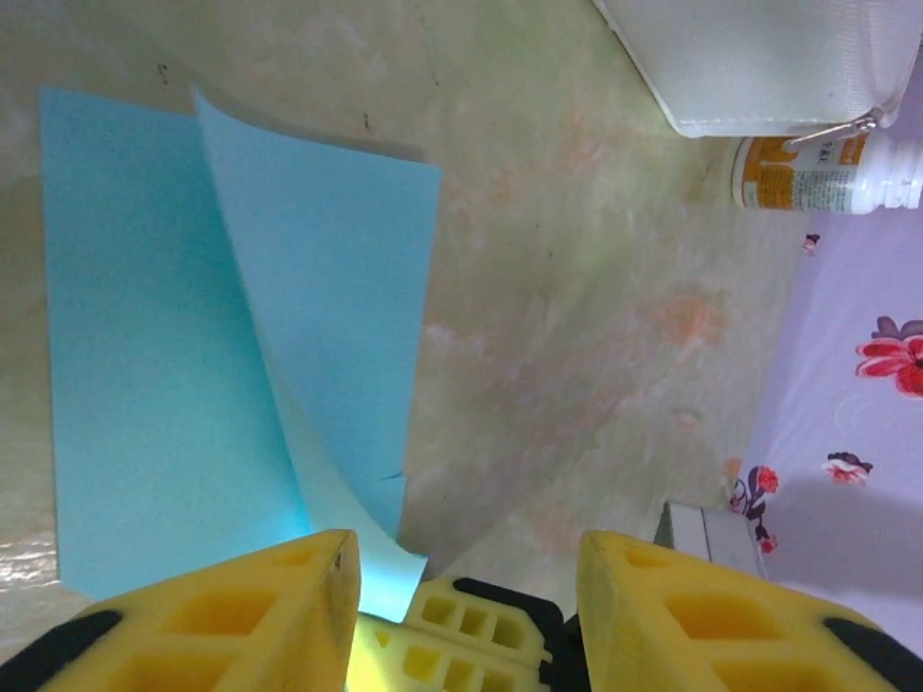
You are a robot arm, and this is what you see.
**Which way, and how far, should the hand shift sideways to be centered on the paper at pixel (175, 475)? Answer in mm. A rough figure will do. Count right as positive.**
-70

**Moving forward 50 mm along where it's aimed, does the hand stay short of the paper at pixel (175, 475)?**
no

